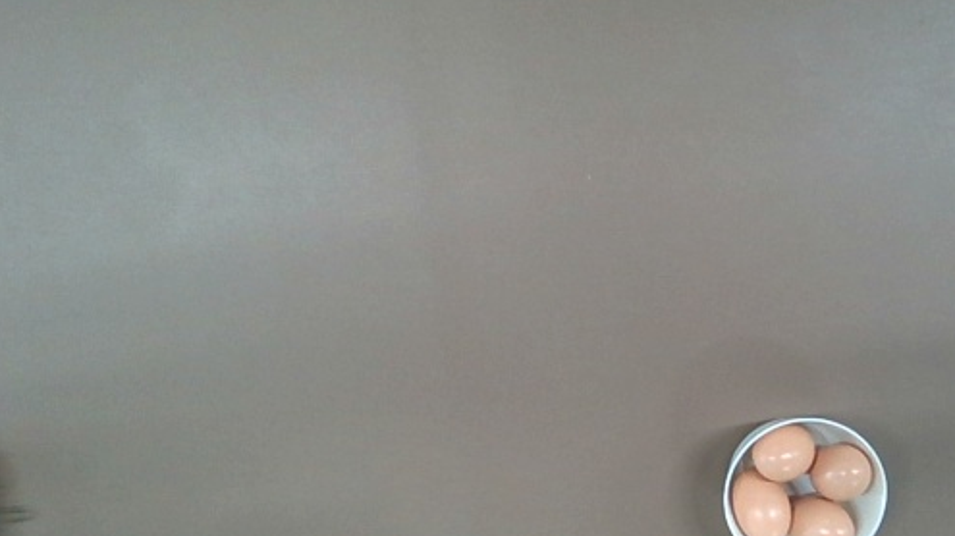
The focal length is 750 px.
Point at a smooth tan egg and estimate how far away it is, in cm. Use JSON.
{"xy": [761, 502], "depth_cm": 54.1}
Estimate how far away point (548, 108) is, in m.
0.55
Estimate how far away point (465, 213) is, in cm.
56.0
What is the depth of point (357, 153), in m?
0.56
